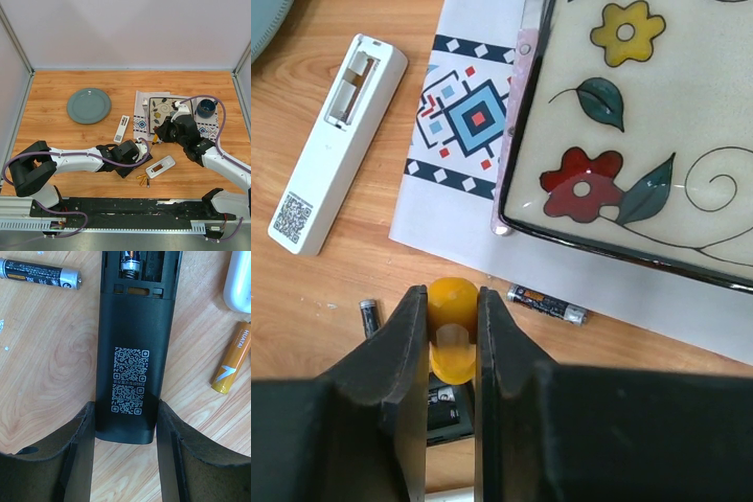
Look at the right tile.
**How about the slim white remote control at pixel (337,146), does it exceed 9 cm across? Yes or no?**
No

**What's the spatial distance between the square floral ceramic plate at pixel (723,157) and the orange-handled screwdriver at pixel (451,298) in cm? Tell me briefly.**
Around 15.4 cm.

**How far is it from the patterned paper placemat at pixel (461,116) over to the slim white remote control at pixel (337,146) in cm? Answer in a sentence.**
That's roughly 8.3 cm.

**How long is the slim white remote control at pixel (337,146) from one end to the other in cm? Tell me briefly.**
Probably 14.8 cm.

